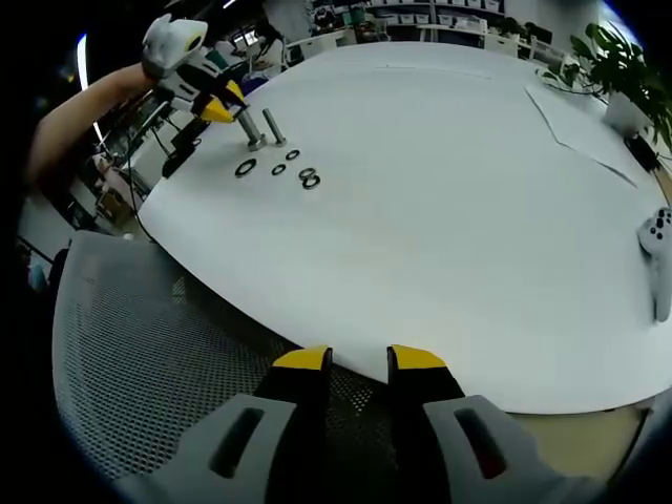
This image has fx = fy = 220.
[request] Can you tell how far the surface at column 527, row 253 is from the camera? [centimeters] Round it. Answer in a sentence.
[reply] Relative to the camera, the surface at column 527, row 253 sits at a depth of 13 cm.
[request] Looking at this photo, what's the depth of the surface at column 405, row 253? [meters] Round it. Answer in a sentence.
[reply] Relative to the camera, the surface at column 405, row 253 sits at a depth of 0.15 m.
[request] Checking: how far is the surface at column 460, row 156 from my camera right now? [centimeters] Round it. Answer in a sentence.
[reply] The estimated depth of the surface at column 460, row 156 from the camera is 19 cm.
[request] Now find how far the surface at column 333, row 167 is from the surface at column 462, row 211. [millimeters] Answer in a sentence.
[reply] The distance from the surface at column 462, row 211 to the surface at column 333, row 167 is 136 mm.
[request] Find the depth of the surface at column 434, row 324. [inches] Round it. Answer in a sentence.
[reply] The z-distance from the camera to the surface at column 434, row 324 is 5 in.
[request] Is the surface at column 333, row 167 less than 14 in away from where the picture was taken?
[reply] Yes.
